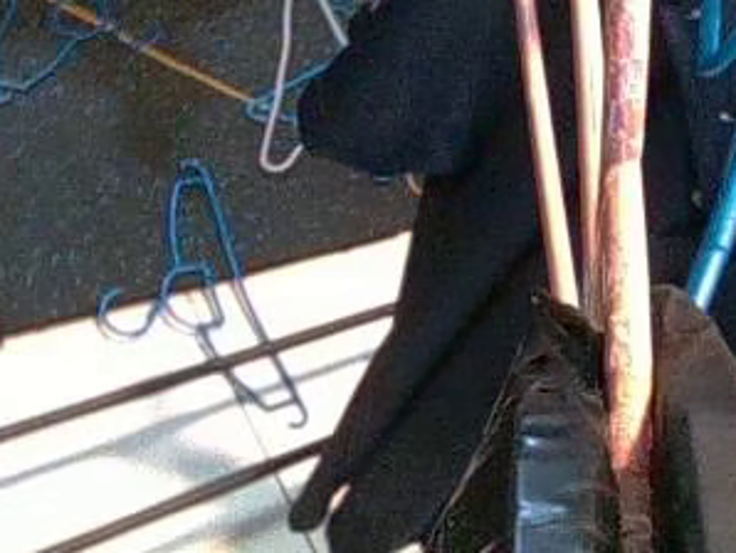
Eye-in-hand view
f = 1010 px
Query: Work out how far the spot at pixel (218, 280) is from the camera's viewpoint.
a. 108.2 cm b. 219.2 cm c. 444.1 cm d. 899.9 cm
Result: a
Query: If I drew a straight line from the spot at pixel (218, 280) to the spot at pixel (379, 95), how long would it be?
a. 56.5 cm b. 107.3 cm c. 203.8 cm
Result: a
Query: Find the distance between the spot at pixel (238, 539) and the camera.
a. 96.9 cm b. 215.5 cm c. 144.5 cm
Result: a
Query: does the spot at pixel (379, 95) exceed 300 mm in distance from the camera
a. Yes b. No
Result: a
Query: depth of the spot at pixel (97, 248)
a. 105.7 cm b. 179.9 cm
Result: a
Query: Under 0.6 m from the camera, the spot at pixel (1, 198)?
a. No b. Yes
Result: a
